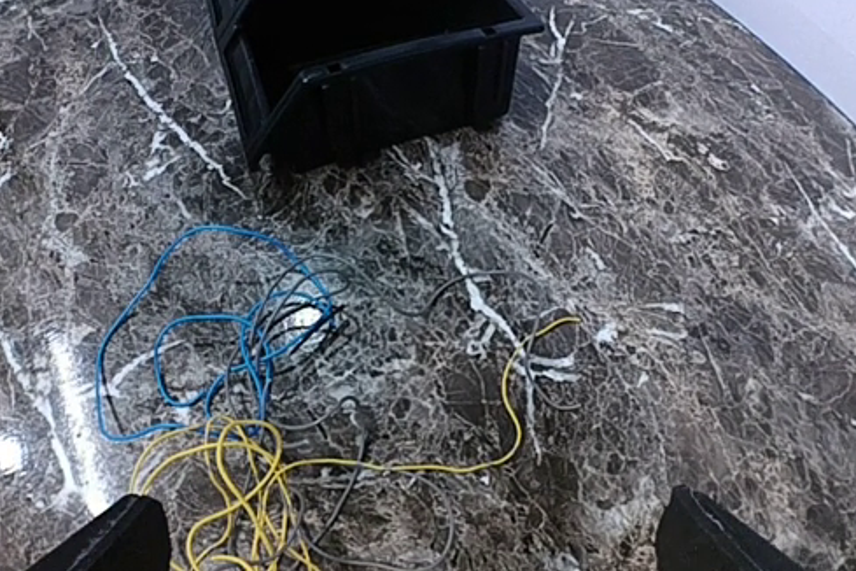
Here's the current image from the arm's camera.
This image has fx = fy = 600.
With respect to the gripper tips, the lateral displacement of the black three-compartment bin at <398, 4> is 1.1 centimeters to the left.
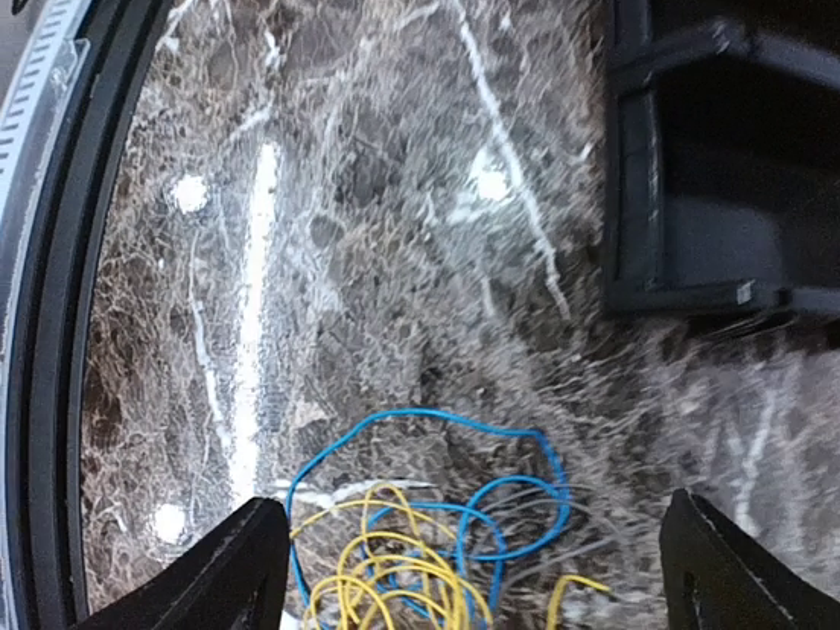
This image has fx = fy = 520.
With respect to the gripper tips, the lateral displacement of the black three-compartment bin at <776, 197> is 17.0 centimeters to the right.
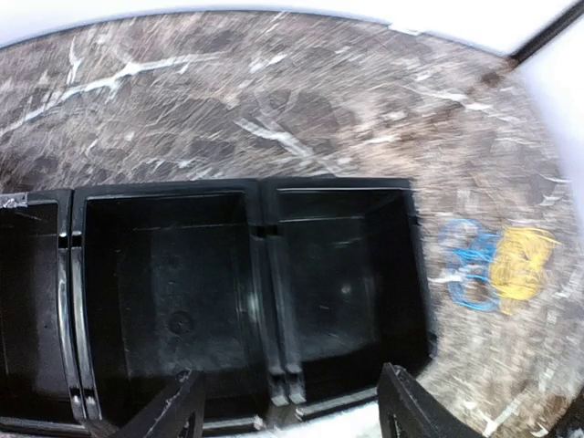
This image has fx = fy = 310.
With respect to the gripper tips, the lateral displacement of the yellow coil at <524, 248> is 35.0 centimeters to the right.
